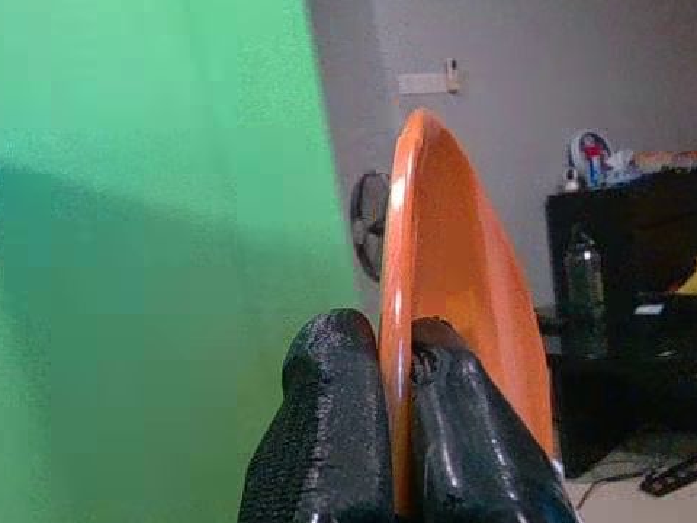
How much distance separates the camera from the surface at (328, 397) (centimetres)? 6.7
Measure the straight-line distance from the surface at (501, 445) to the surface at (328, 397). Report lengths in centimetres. 2.0
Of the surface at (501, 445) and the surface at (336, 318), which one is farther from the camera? surface at (336, 318)
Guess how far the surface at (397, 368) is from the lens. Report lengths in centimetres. 7.6
